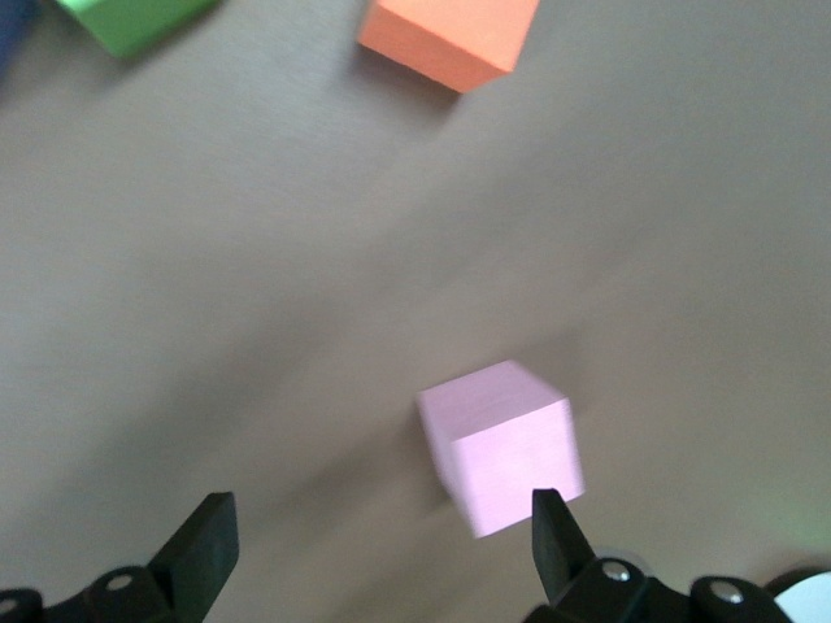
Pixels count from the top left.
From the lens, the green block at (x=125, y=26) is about nineteen centimetres away.
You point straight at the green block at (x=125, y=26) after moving ten centimetres left and seventeen centimetres up.
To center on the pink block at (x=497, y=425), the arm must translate right.
